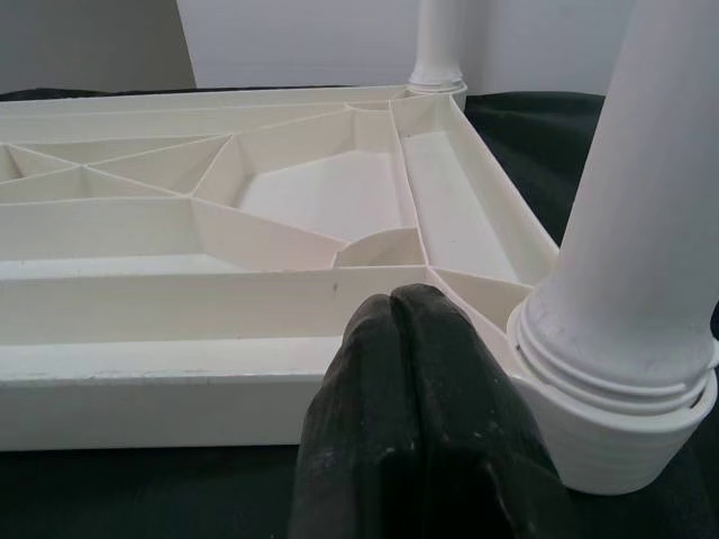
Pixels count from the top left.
dist the point at (425, 384) to the leg socket seen at (618, 414): 6.9 centimeters
range to the leg socket seen at (618, 414): 10.4 centimeters
depth separation the point at (425, 384) to the point at (417, 111): 26.7 centimeters
dist the point at (421, 347) to the point at (417, 111): 29.1 centimeters
the point at (421, 347) depth (from camera): 6.6 centimeters
